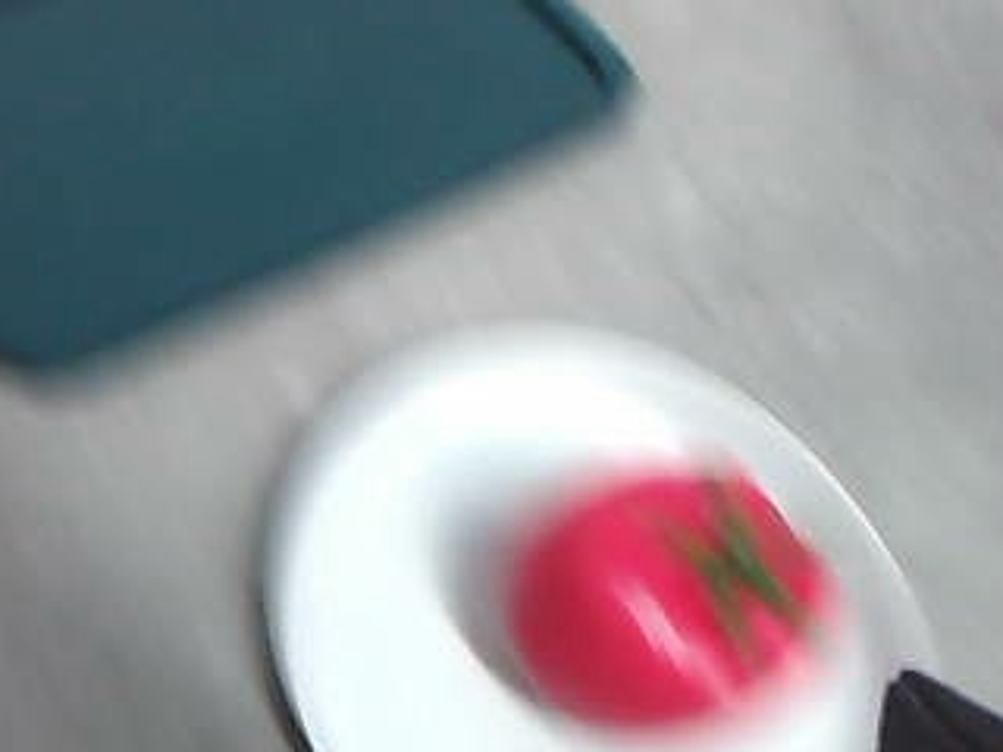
Q1. Given the plate seen at [402, 656], is the tomato seen at [666, 593] left or right of it in the image?
A1. right

Q2. Is the width of the tomato seen at [666, 593] too great for fingers that open to 1.3 inches?
A2. yes

